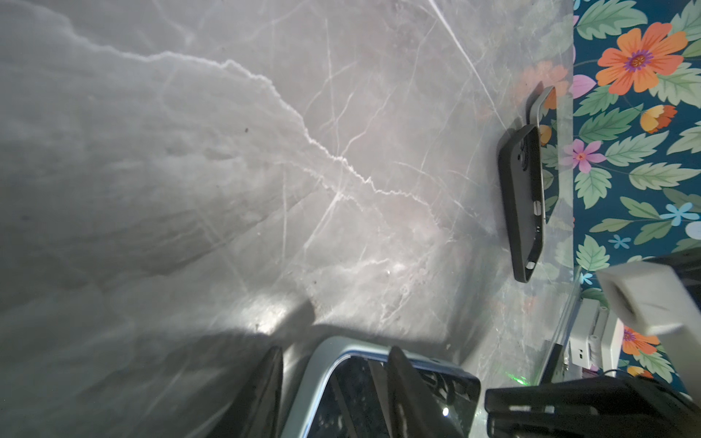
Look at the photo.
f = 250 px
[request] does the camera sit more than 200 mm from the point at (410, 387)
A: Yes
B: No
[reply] B
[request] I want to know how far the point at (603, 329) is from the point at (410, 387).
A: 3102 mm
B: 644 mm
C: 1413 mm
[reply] B
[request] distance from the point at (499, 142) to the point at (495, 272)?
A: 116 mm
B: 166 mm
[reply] A
